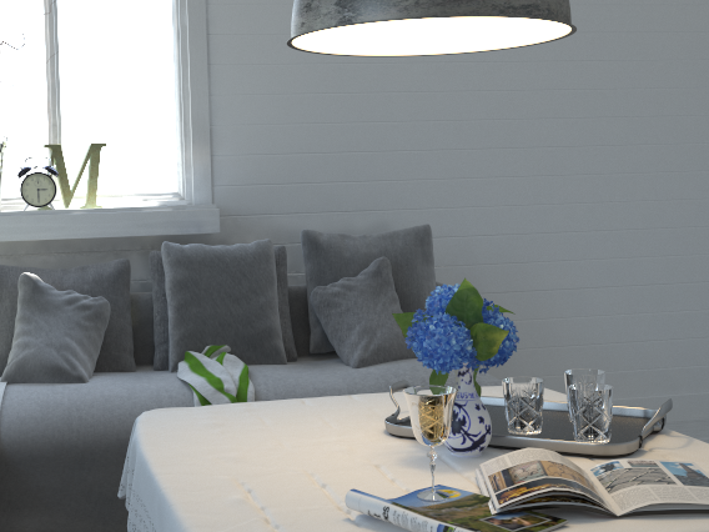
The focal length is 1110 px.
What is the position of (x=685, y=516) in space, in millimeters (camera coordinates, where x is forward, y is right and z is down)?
(1906, 551, 416)

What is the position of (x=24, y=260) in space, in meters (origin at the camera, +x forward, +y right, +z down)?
(5.18, -1.56, -0.03)

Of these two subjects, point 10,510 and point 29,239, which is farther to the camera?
point 29,239

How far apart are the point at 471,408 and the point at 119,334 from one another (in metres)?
2.75

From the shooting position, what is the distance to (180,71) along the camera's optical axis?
17.5 feet

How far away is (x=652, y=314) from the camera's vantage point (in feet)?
19.6

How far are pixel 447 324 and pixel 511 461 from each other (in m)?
0.30

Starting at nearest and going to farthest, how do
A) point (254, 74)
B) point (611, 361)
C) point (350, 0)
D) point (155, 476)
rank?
1. point (350, 0)
2. point (155, 476)
3. point (254, 74)
4. point (611, 361)

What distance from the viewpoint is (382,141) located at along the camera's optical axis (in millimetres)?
5561

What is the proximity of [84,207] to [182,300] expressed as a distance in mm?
789

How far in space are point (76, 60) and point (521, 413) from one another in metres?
3.49

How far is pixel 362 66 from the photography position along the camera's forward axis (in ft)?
18.1

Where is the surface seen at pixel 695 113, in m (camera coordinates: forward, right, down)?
(5.96, 1.82, -0.82)

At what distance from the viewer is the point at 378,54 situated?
258 centimetres

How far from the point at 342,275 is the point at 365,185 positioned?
0.70 metres

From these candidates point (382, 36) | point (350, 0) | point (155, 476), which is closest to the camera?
point (350, 0)

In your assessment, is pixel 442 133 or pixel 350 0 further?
pixel 442 133

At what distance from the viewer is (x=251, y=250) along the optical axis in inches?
192

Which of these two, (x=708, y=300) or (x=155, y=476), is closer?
(x=155, y=476)

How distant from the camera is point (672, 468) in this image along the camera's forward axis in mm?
2127

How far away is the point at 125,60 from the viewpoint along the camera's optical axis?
5.30 metres

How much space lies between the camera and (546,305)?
19.1 feet

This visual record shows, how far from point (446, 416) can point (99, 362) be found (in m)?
3.02
